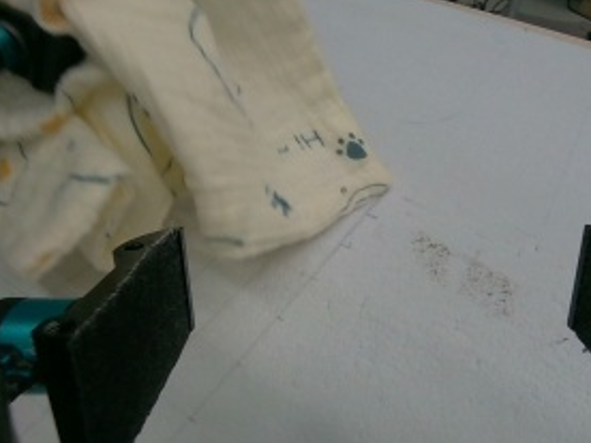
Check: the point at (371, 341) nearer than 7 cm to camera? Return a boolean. False
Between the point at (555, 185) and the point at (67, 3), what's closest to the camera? The point at (67, 3)
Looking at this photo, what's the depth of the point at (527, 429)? 14.8 cm
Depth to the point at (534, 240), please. 21.1 cm
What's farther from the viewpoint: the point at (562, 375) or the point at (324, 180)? The point at (324, 180)
